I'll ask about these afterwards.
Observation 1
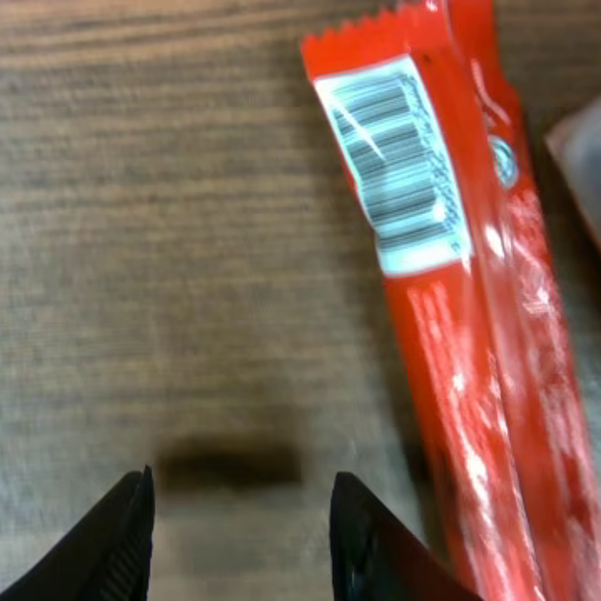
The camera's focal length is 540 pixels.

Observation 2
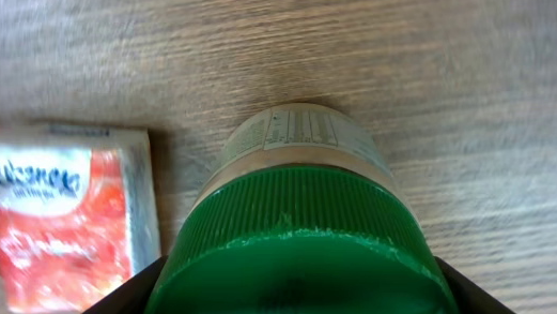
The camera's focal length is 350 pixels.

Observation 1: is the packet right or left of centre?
Right.

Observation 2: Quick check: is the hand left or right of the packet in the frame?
Right.

